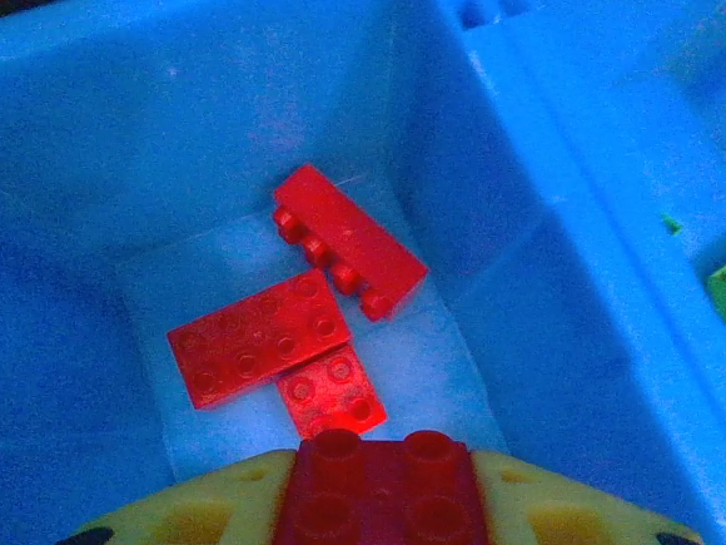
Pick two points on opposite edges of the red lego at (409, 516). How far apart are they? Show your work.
True size ≈ 2.9 cm
Opposite edges: (279, 516), (485, 516)
Size in pixels = 485 − 279 = 206 px
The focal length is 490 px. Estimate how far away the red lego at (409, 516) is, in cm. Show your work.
Distance from the camera = focal length × true size / size in pixels = 490 × 2.9 / 206 = 6.9 cm
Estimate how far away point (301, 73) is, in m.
0.144
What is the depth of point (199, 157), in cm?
16.2
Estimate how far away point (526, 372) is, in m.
0.149
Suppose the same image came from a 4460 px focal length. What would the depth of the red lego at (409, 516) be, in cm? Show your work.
Distance from the camera = focal length × true size / size in pixels = 4460 × 2.9 / 206 = 62.8 cm
